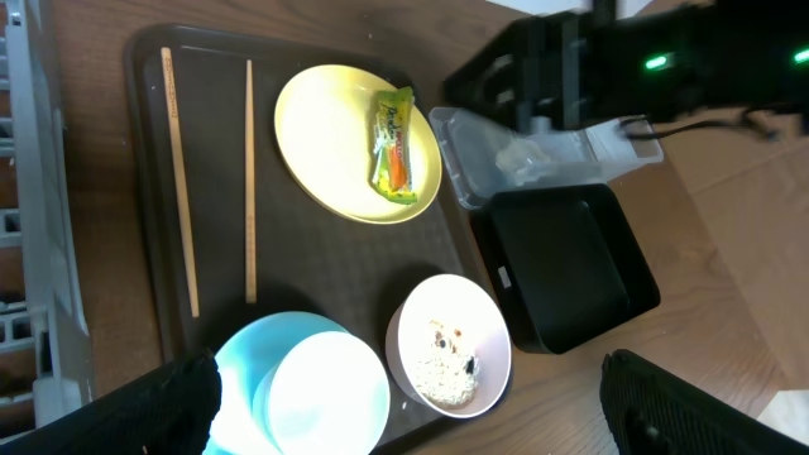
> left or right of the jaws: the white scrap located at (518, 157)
Right.
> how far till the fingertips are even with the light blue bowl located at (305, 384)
10.0 centimetres.
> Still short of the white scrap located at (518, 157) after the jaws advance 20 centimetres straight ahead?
Yep.
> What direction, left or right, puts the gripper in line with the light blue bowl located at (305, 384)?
Left.
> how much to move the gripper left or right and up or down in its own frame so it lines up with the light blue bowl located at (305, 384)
5.8 centimetres left, then 11.1 centimetres down.
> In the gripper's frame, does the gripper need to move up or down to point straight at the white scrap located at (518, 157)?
Down.
